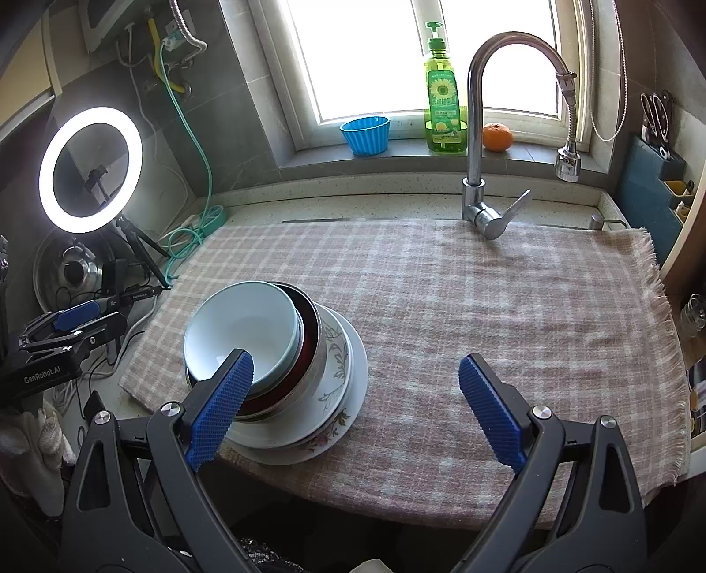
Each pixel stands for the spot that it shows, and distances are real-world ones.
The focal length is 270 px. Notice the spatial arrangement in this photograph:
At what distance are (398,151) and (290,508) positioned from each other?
647 mm

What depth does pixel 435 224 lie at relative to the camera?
43.7cm

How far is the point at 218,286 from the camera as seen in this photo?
44.8 centimetres

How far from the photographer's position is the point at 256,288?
0.243 meters

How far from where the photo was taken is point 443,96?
16.06 inches

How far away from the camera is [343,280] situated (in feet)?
1.282

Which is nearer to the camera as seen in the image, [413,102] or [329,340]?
[329,340]

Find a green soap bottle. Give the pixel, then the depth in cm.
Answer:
(444, 102), 41.6 cm

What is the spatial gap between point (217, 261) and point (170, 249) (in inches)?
7.12

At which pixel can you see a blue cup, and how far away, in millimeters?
[366, 135], 510 millimeters

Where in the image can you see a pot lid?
(73,269)

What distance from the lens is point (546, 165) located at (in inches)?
16.72

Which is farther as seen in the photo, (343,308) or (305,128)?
(305,128)

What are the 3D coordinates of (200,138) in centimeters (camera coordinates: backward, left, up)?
(-58.1, 41.7, 38.2)

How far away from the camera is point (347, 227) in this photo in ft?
1.578

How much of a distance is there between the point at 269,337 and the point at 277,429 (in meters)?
0.092

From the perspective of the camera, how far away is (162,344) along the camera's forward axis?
1.267 feet

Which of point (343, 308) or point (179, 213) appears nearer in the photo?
point (343, 308)

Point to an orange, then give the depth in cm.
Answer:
(497, 137), 44.5 cm

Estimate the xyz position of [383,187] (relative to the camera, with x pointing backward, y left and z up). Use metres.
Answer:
(-0.579, -0.065, 0.202)

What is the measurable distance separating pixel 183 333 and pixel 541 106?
94.0cm
